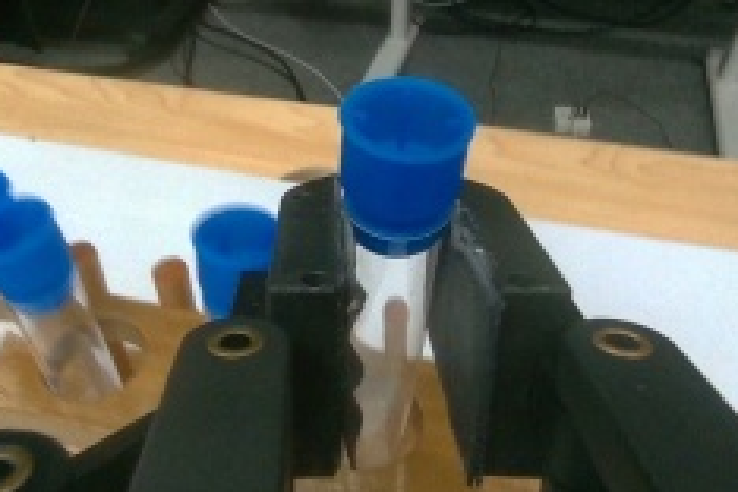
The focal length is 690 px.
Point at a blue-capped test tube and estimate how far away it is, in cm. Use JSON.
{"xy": [17, 247], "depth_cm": 12.1}
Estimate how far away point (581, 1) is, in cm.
186.9
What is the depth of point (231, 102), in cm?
42.4
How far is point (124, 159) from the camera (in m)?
0.349
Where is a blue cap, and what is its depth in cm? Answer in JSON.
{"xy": [408, 118], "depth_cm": 7.2}
